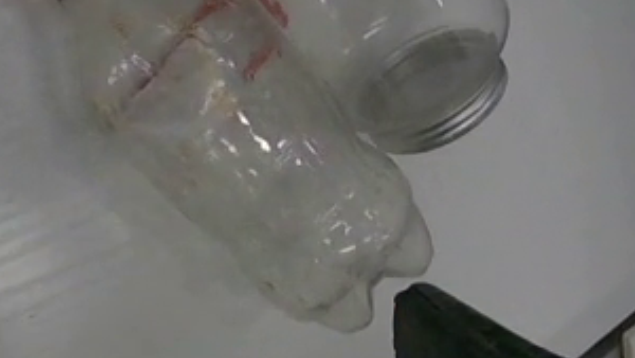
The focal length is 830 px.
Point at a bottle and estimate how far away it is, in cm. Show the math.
Pixel: (197, 83)
Edges: (135, 165), (285, 37)
Size in pixels = √((285 - 135)² + (165 - 37)²) = 197 px
True size ≈ 5.9 cm
Depth = focal length × true size / size in pixels = 830 × 5.9 / 197 = 24.9 cm
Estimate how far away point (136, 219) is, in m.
0.272
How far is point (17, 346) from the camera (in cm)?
25.3
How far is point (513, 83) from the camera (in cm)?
38.1
